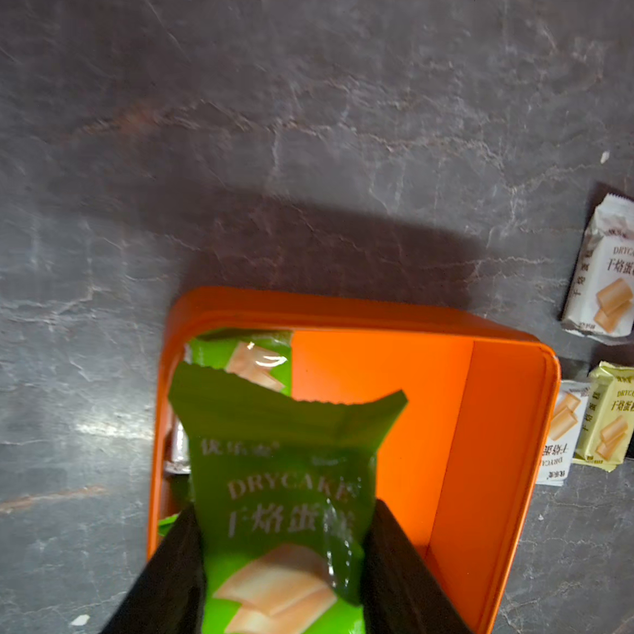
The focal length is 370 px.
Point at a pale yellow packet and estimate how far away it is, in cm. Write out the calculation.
Position in the image: (618, 384)
Endpoints: (602, 468), (622, 366)
Size in pixels = √((622 − 602)² + (468 − 366)²) = 104 px
True size ≈ 7.4 cm
Distance = focal length × true size / size in pixels = 370 × 7.4 / 104 = 26.3 cm
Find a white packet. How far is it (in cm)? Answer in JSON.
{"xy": [611, 272], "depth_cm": 23.4}
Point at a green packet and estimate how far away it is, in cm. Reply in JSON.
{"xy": [282, 455], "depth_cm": 8.0}
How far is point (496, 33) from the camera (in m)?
0.196
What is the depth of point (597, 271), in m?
0.232
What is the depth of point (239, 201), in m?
0.179
